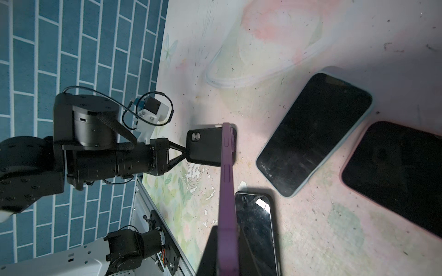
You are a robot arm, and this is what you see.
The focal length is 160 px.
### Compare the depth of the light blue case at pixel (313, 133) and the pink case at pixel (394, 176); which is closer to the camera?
the pink case

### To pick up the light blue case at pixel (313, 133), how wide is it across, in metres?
~0.069 m

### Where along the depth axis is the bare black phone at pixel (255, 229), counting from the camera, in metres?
~0.248 m

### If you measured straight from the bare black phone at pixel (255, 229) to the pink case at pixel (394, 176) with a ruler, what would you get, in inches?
~7.1 in

